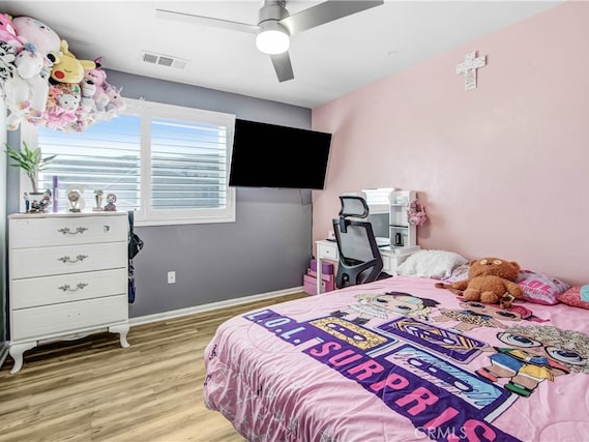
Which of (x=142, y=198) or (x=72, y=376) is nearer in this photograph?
(x=72, y=376)

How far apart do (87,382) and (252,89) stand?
3042 millimetres

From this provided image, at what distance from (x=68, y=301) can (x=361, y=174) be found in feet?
9.86

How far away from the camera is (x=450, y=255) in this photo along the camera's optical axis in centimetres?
255

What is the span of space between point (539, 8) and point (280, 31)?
178 centimetres

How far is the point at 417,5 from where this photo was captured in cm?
206

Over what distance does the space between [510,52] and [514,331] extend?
2.01 metres

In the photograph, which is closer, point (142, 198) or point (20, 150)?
point (20, 150)

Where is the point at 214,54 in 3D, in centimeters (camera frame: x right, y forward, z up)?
(-68, 264, 141)

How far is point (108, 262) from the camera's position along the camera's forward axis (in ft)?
8.01

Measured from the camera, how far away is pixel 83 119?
7.91 ft

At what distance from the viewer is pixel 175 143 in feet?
10.6

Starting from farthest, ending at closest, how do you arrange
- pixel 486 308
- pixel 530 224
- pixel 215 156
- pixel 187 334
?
pixel 215 156
pixel 187 334
pixel 530 224
pixel 486 308

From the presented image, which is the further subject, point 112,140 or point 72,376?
point 112,140

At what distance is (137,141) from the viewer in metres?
3.02

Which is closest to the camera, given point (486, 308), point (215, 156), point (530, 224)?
point (486, 308)

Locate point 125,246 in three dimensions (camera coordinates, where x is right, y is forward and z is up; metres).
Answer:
(-1.39, 2.52, -0.21)

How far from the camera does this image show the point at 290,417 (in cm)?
101

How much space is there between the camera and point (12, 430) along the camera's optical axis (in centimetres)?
161

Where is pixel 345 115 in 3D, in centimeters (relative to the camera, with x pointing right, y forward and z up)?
(60, 375, 126)

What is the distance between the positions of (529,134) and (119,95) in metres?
3.21

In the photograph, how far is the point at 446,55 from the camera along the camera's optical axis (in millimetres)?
2722

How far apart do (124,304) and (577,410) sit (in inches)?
107
